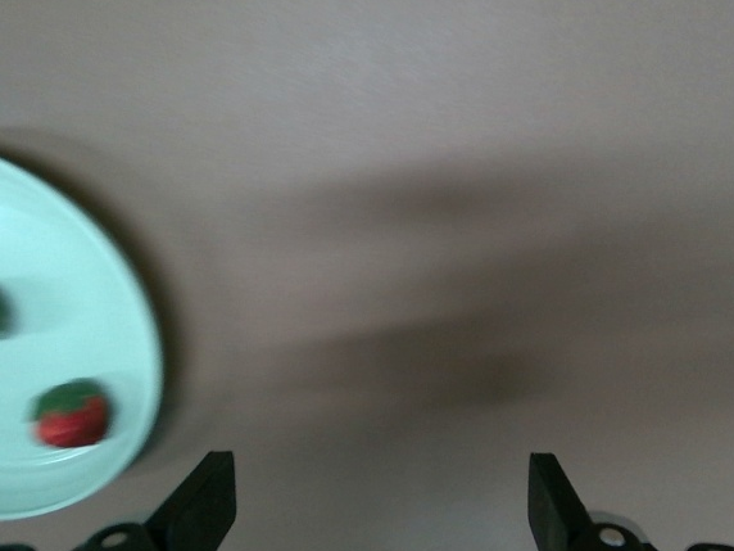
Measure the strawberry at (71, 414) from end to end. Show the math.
True size ~ 3.2 cm
Edges: (68, 383), (75, 446)
Size in the image = sqrt((75 - 68)**2 + (446 - 383)**2) = 63 px
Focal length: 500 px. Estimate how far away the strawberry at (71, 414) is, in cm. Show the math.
Depth = focal length * true size / size in the image = 500 * 3.2 / 63 = 25.4 cm
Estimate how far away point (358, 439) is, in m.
0.28
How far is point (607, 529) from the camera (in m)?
0.11
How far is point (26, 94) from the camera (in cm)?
22.9
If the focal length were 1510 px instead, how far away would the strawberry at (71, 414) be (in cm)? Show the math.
Depth = focal length * true size / size in the image = 1510 * 3.2 / 63 = 76.7 cm
